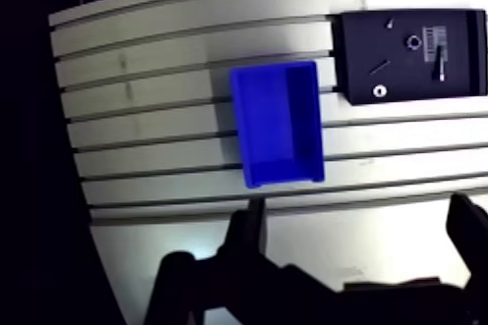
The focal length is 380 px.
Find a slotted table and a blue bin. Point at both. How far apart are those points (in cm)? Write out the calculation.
Slotted table: pixel (152, 131), depth ≈ 52.7 cm
Blue bin: pixel (276, 121), depth ≈ 52.5 cm
Difference in the image plane ≈ 18.3 cm
Depth difference = 52.7 − 52.5 = 0.2 cm
Straight-line distance = √(difference in the image plane² + depth difference²) = √(18.3² + 0.2²) = 18.3 cm
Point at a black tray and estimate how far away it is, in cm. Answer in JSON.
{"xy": [475, 43], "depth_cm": 47.1}
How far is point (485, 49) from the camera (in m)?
0.467
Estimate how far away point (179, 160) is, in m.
0.544
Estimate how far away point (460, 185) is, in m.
0.567
